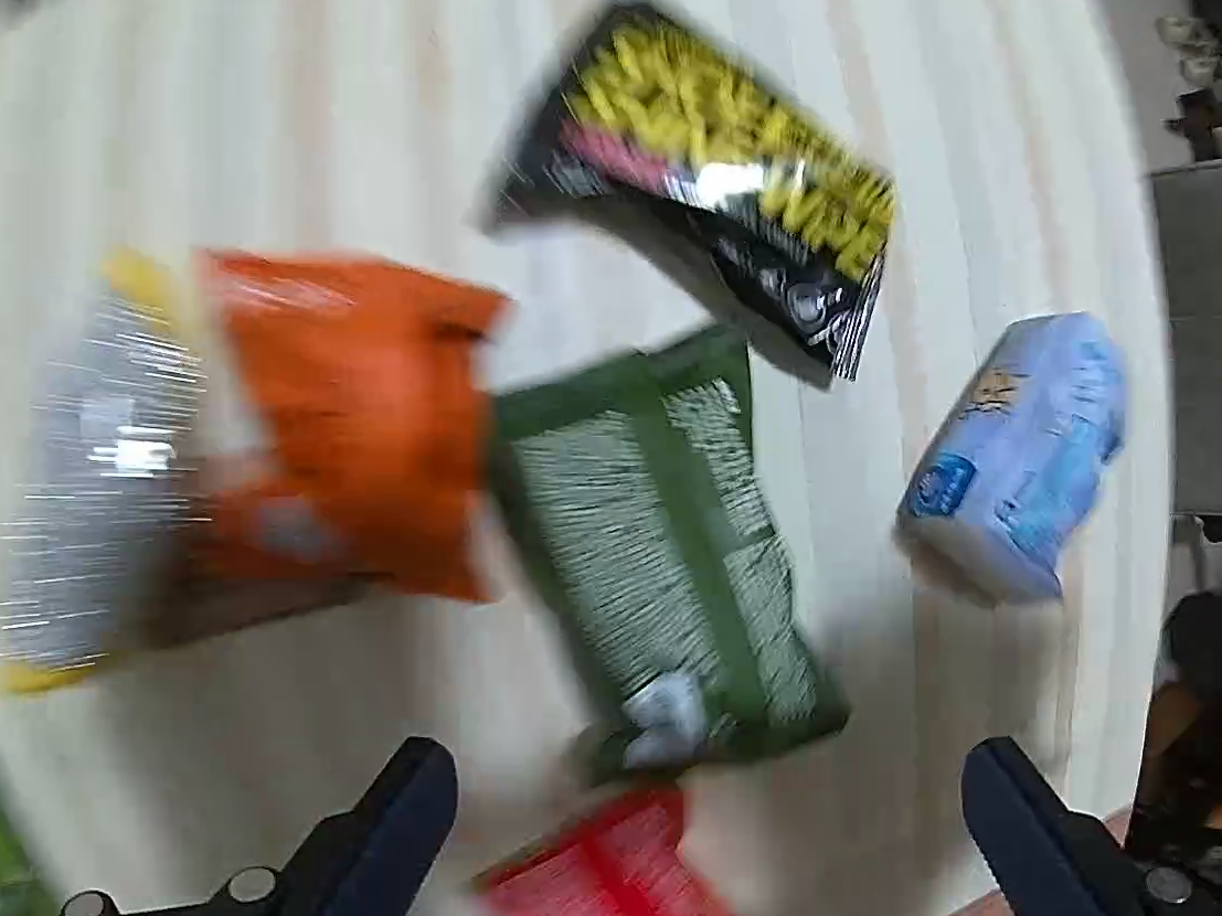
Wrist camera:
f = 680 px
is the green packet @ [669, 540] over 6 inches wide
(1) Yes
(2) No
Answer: 2
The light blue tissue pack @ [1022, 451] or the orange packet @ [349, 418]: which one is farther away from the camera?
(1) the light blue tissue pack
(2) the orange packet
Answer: 1
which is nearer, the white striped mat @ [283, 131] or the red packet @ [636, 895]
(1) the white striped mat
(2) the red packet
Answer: 1
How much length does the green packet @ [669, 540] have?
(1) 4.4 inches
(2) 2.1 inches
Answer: 1
